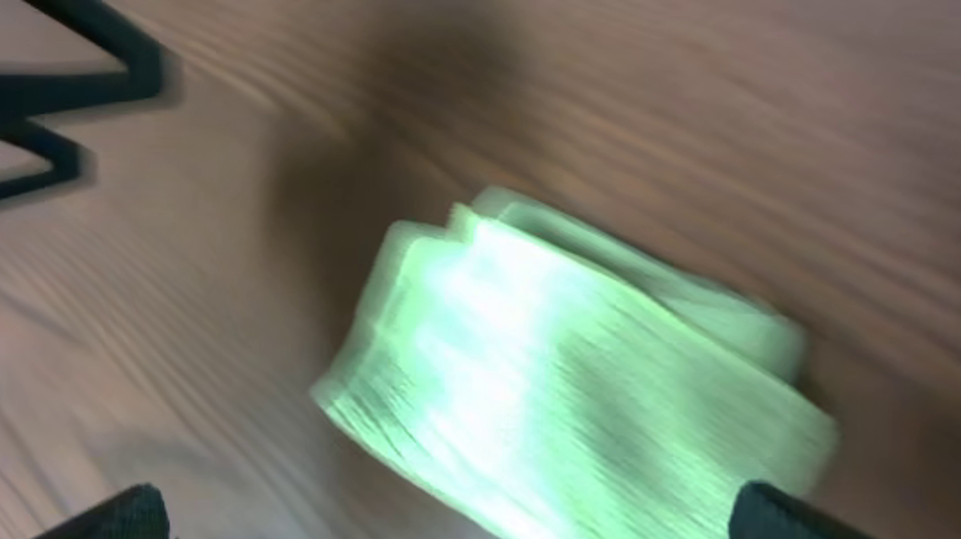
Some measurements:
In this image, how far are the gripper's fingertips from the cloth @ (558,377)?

126 mm.

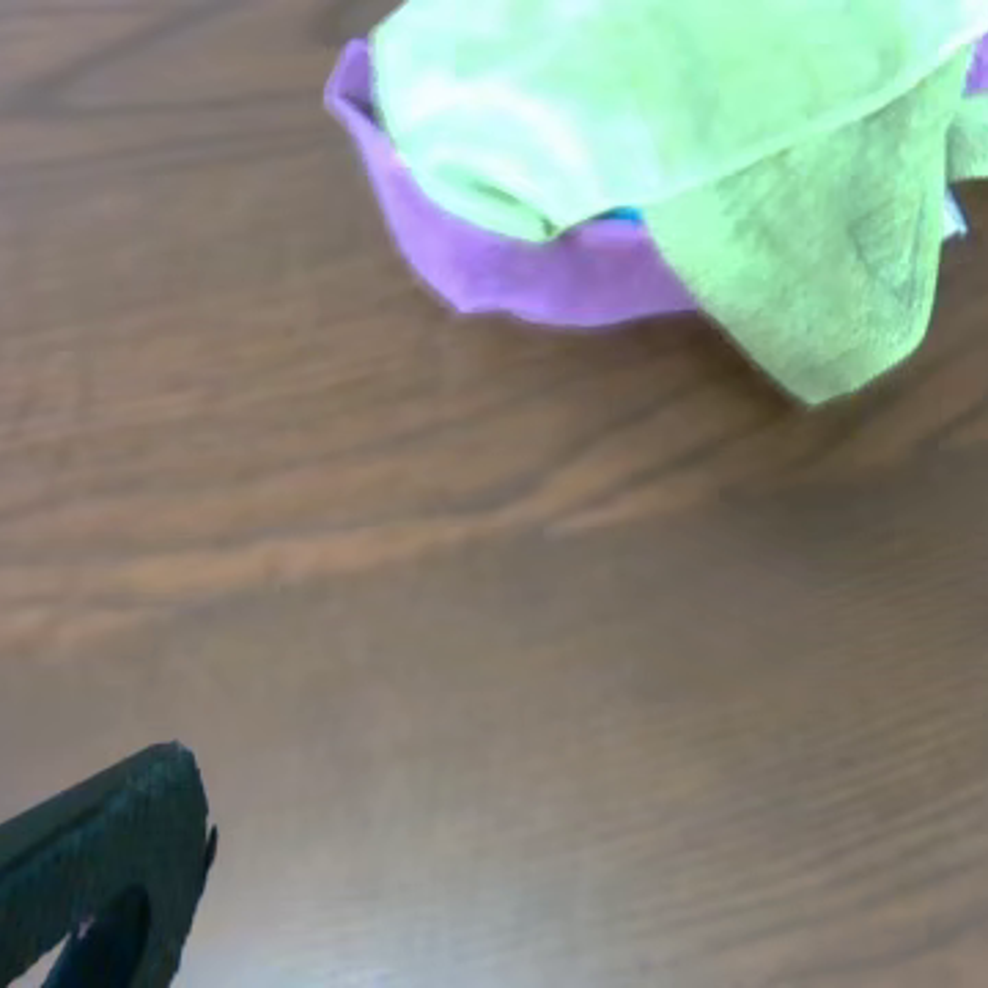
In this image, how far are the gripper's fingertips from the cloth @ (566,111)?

244 mm.

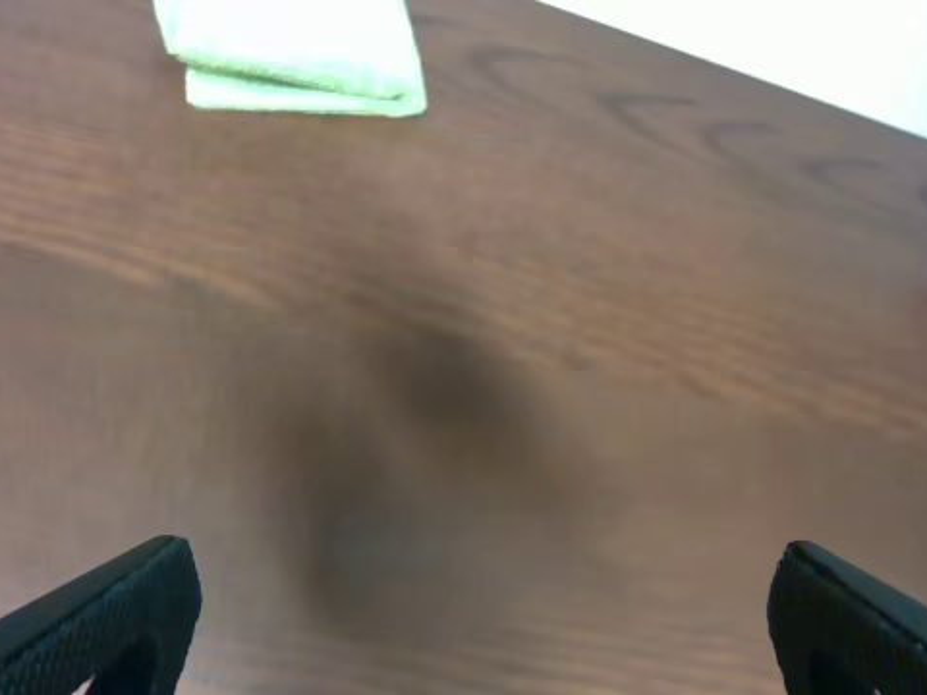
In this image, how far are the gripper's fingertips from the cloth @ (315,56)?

363 mm.

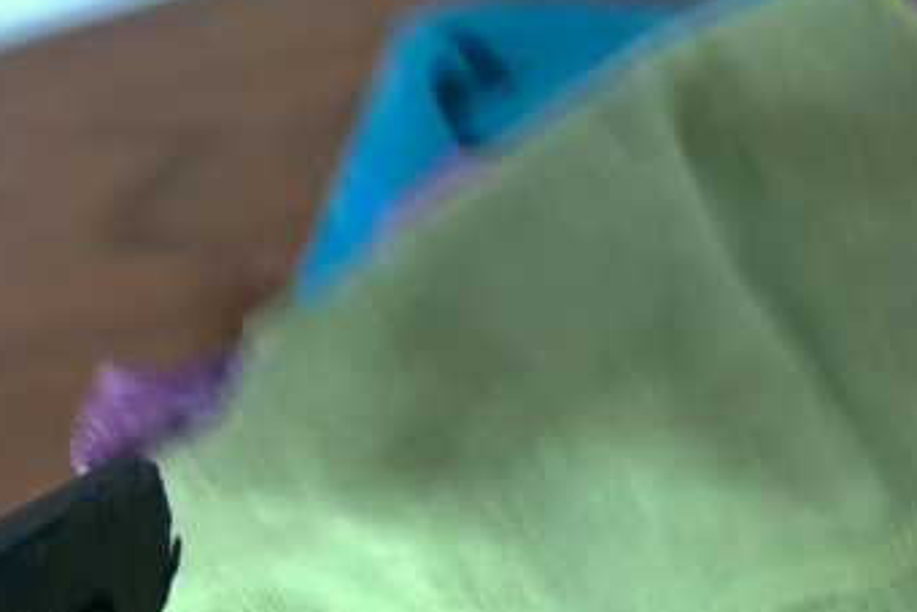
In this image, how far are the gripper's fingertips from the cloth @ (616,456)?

77 mm.

